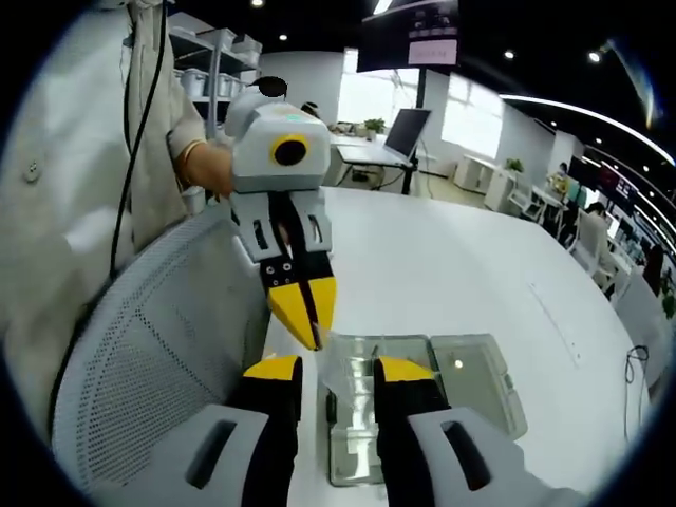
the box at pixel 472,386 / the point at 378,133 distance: 333.0 centimeters.
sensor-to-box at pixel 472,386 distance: 19.8 centimeters.
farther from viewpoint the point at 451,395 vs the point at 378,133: The point at 378,133.
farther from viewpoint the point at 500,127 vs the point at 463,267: The point at 500,127.
